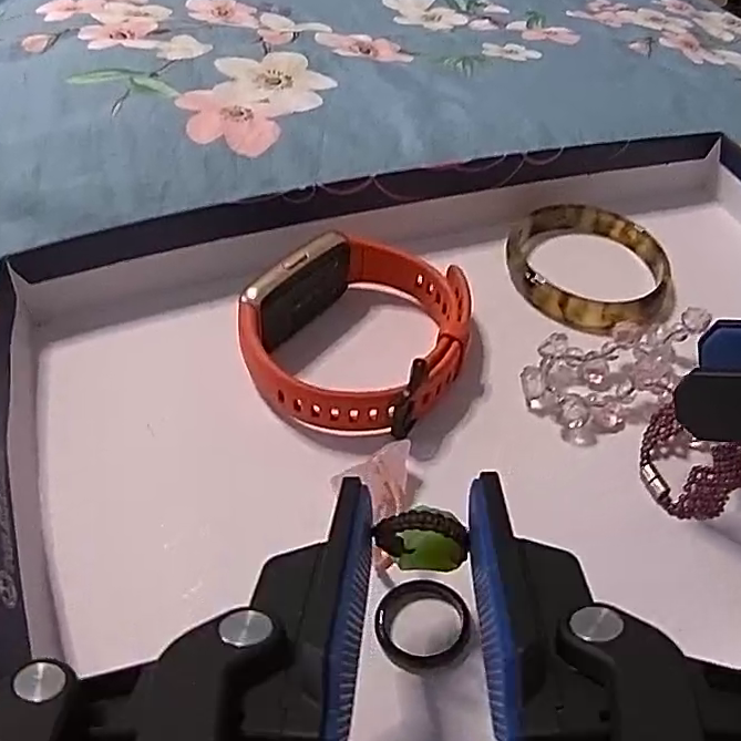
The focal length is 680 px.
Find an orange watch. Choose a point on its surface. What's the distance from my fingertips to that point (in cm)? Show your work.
Where the fingertips would meet: at (415, 500), depth ~ 13.1 cm
Orange watch: at (307, 281), depth ~ 20.4 cm
Ahead = object depth - fingertip depth = 20.4 - 13.1 = 7.3 cm
Right of the fingertips ~ -3.3 cm
Down from the fingertips ~ -4.7 cm
Distance = sqrt(ahead**2 + right**2 + down**2) = sqrt(7.3**2 + (-3.3)**2 + (-4.7)**2) = 9.3 cm
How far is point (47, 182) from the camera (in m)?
0.365
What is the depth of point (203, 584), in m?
0.152
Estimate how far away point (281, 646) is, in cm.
7.7
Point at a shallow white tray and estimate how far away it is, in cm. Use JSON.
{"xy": [153, 476], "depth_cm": 17.3}
